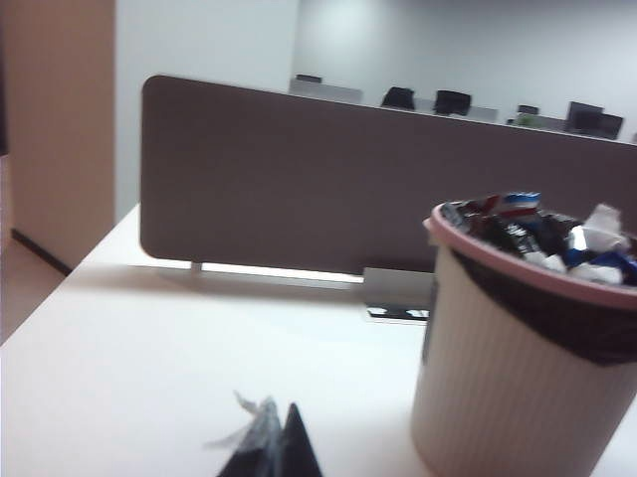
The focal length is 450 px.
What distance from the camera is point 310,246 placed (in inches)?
33.92

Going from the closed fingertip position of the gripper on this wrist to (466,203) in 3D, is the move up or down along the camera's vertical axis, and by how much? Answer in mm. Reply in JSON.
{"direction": "up", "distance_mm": 80}

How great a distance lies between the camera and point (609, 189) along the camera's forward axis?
89.0 centimetres

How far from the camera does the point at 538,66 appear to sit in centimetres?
460.5

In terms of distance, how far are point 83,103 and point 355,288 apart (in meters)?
1.618

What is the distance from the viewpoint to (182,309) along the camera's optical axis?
0.726 m

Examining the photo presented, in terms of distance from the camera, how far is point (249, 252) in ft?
2.792

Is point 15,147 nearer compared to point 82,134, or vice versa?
point 82,134

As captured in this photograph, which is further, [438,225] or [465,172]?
[465,172]

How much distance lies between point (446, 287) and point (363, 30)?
15.684ft

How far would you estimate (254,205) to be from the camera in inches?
32.21

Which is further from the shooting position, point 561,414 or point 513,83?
point 513,83

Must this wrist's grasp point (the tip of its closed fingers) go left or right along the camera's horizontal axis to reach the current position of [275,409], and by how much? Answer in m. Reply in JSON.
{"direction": "left", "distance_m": 0.052}

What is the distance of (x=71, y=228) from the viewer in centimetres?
222.0

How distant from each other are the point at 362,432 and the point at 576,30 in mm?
5121

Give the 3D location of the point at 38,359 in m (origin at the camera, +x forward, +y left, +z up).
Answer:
(0.568, 0.361, -0.150)

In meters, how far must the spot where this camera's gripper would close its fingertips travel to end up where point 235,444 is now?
0.439

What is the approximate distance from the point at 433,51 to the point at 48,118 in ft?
12.461

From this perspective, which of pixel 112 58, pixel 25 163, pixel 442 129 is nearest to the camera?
pixel 442 129

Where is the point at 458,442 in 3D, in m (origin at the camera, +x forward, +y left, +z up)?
(0.450, -0.130, -0.201)

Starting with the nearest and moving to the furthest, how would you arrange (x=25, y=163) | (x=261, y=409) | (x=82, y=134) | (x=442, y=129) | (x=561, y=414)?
1. (x=561, y=414)
2. (x=261, y=409)
3. (x=442, y=129)
4. (x=82, y=134)
5. (x=25, y=163)

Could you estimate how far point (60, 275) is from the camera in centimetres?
229.1

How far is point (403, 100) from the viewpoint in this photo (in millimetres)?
3076

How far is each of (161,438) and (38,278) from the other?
2.149 meters

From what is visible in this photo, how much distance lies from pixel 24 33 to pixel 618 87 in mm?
4838

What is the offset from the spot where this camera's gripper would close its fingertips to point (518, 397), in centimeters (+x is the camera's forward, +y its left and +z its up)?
(30.4, -17.7, -10.1)

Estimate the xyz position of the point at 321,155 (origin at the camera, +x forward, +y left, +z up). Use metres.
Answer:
(0.800, 0.009, 0.150)
